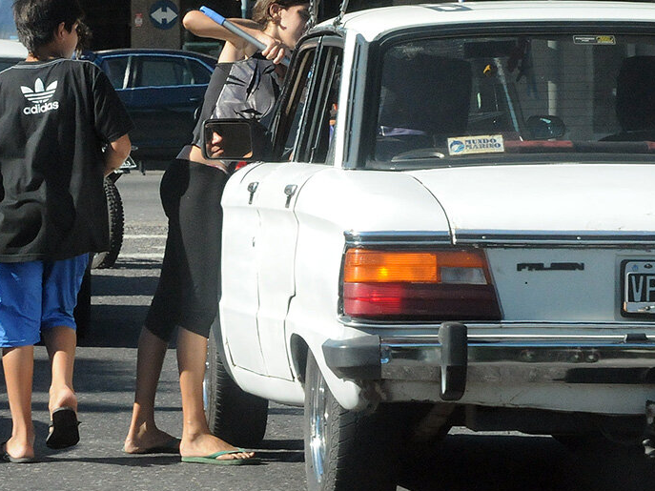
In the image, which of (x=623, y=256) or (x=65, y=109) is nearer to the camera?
(x=623, y=256)

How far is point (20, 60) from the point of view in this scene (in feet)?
72.7

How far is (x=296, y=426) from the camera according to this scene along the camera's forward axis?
48.2ft

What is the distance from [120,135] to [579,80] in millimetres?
2525

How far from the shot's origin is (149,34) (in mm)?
67430

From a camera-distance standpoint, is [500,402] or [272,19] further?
[272,19]

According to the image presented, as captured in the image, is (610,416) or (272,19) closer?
(610,416)

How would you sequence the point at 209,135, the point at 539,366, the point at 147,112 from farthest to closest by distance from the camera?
the point at 147,112 > the point at 209,135 > the point at 539,366

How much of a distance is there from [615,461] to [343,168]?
334cm

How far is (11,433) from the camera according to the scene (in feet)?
46.9

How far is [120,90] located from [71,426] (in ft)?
121

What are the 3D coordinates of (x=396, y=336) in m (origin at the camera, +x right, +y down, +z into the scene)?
(0.19, 0.25, 9.21)

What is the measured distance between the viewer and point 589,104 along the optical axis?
10889mm

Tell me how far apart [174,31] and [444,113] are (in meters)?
57.1

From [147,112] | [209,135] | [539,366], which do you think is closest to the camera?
[539,366]

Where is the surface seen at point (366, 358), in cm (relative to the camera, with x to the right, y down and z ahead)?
(11, 30, 916)

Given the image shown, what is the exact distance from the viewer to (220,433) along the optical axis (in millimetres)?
13620

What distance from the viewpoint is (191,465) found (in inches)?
509

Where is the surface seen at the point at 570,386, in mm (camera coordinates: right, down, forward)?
(668, 388, 9321)

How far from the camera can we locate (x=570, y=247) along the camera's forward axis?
9.27 meters

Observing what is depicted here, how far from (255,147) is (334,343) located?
3115 mm

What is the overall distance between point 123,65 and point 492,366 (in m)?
40.7

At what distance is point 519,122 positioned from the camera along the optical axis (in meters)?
10.7
